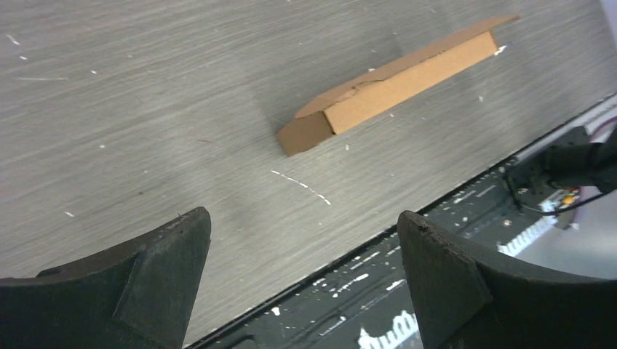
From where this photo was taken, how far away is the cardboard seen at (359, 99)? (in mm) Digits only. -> 243
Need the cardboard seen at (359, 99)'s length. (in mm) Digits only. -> 231
